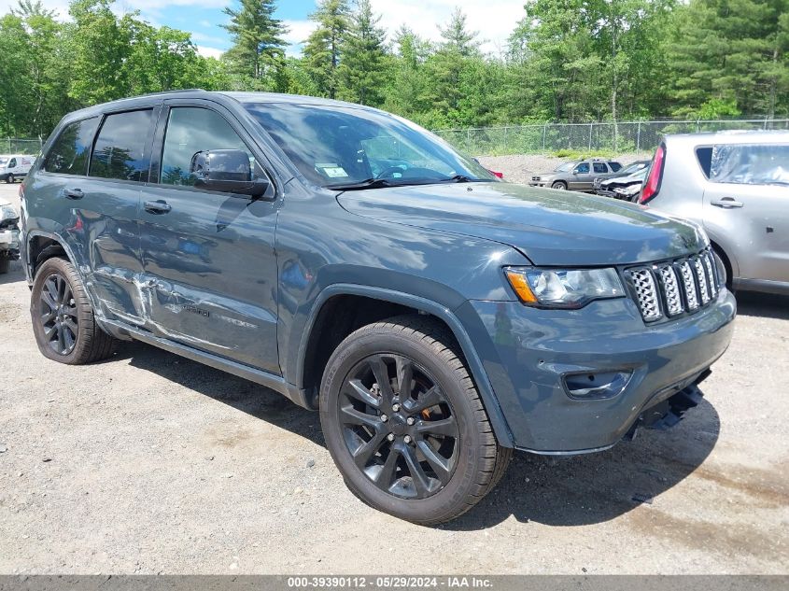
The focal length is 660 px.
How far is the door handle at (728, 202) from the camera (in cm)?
624.2
